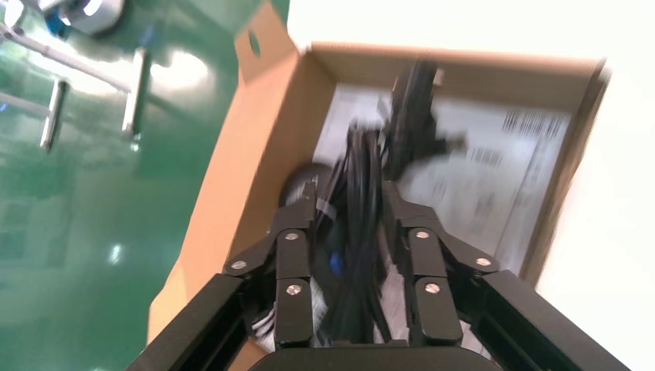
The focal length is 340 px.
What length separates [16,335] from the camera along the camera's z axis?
59.95 inches

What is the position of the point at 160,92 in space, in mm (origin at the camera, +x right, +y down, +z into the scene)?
(-728, -421, 1447)

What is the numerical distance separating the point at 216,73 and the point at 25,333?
1.451 metres

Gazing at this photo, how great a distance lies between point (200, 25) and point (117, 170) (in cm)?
72.6

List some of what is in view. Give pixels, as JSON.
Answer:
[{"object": "power cord", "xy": [359, 232]}]

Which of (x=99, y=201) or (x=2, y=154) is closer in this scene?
(x=99, y=201)

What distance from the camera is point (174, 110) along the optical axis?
4.536ft

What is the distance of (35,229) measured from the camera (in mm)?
1649

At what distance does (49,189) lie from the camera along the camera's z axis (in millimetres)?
1670

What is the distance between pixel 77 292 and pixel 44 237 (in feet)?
1.371

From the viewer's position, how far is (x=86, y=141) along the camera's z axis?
1.614 metres

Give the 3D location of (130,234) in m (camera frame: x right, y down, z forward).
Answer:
(-0.801, 0.182, 1.349)

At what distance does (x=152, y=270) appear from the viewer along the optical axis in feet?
4.128

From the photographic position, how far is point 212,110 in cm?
129.4

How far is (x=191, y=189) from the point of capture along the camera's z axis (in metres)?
1.254

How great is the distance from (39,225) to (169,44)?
43.42 inches

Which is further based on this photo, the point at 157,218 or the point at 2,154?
the point at 2,154
